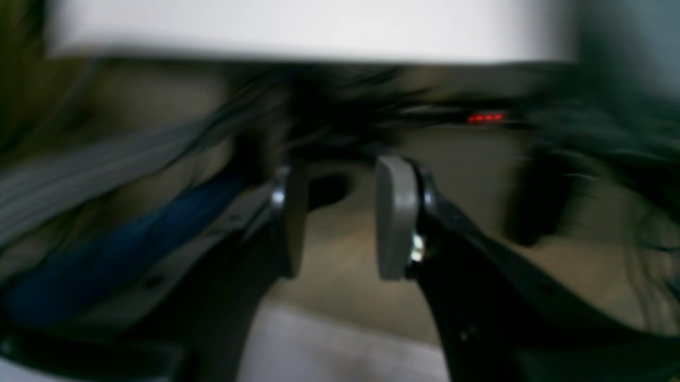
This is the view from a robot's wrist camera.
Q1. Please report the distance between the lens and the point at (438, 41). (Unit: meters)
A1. Around 0.127 meters

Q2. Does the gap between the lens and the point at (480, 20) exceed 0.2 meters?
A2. No

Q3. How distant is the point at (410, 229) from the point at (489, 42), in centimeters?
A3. Around 9.1 centimeters

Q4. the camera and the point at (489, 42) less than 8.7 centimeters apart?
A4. No

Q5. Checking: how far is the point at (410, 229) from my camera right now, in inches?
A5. Around 3.5 inches

